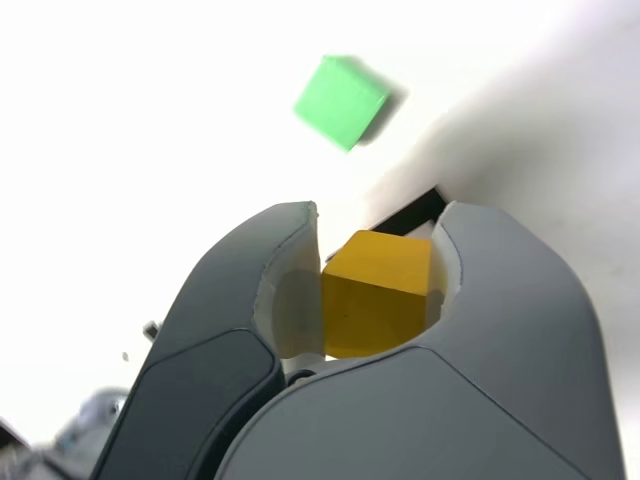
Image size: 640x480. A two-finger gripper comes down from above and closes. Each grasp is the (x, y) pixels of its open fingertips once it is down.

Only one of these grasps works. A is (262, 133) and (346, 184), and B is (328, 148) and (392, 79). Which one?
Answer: B

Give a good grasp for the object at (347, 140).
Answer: [[297, 70], [384, 132]]

